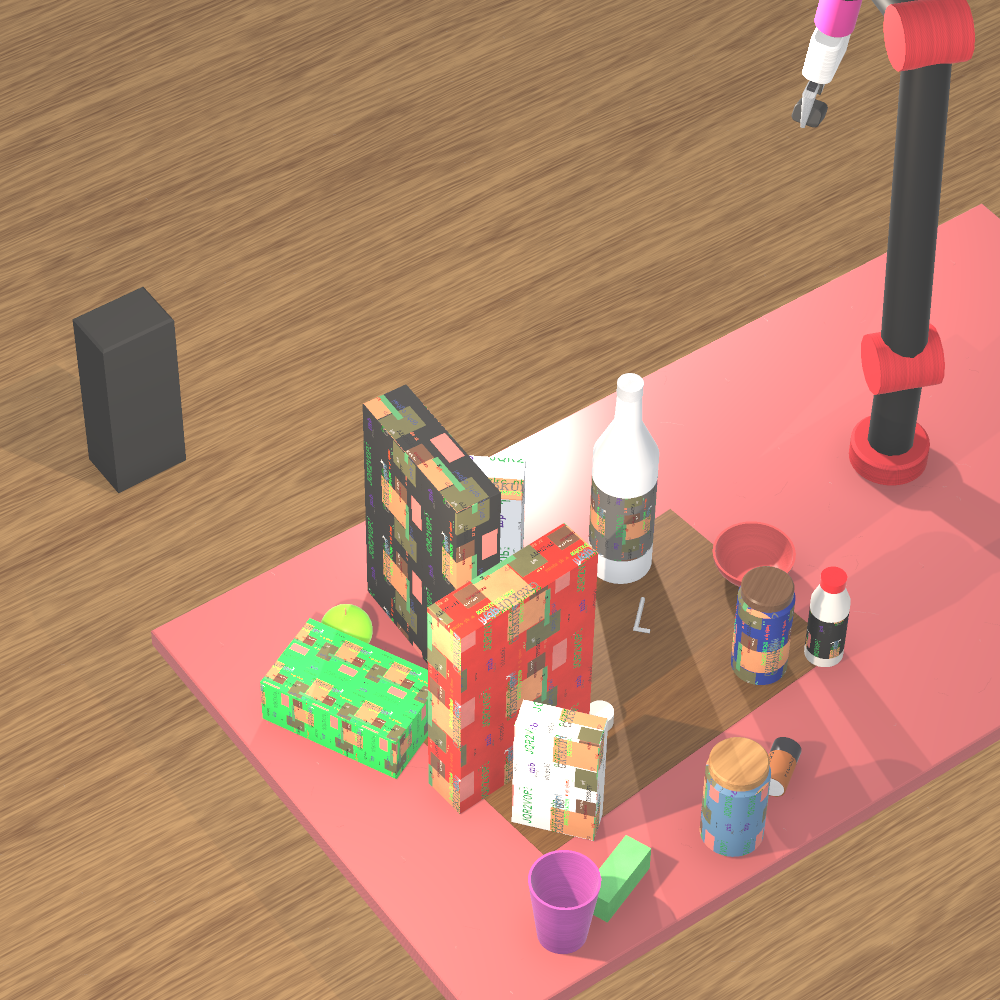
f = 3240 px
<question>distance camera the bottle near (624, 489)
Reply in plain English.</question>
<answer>Relative to the camera, the bottle near (624, 489) sits at a depth of 3.70 m.</answer>
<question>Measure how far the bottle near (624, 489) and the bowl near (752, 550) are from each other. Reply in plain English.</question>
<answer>Measured point to point, the bottle near (624, 489) and the bowl near (752, 550) are 0.23 m apart.</answer>
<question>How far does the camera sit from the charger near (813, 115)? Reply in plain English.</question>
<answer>The estimated depth of the charger near (813, 115) from the camera is 4.01 m.</answer>
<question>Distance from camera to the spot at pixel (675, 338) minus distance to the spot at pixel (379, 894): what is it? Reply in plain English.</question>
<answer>With the spot at pixel (379, 894) set to zero depth, the spot at pixel (675, 338) sits at 1.82 m.</answer>
